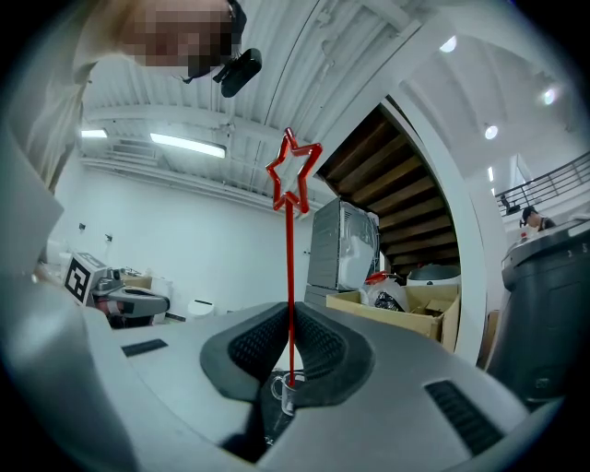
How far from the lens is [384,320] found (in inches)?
13.59

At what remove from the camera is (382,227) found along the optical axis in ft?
6.256

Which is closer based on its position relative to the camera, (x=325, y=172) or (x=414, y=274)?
(x=414, y=274)

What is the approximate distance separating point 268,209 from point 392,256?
2.711m

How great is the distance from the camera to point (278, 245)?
9.898 ft

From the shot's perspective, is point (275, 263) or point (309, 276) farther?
point (275, 263)

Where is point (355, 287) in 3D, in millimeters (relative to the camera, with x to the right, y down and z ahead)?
(513, 440, 1033)

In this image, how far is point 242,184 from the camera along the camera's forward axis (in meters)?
2.784

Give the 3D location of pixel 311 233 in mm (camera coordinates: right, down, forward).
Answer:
(462, 6, 3431)

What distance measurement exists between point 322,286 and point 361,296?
20.04 inches

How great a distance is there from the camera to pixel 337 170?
5.968 ft

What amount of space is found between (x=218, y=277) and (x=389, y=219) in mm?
3074

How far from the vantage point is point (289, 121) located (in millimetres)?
1440

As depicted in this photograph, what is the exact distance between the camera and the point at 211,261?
94.25 inches

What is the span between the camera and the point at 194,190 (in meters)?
2.444

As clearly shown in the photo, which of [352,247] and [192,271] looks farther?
[192,271]

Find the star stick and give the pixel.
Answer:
(289, 230)

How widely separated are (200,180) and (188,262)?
5.137 feet
